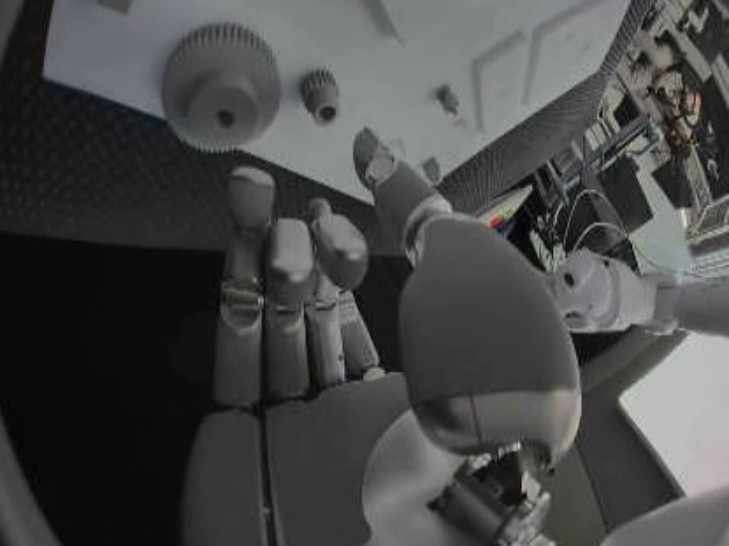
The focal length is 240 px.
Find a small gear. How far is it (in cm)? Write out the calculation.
Position in the image: (320, 90)
Edges: (318, 69), (318, 123)
Span in the image = 123 − 69 = 54 px
True span ≈ 2.6 cm
Depth = focal length × true span ÷ span in the image = 240 × 2.6 ÷ 54 = 11.6 cm
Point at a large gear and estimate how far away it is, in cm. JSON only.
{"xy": [223, 86], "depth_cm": 7.8}
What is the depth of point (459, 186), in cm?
42.3
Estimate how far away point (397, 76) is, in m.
0.148
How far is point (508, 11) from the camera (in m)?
0.122
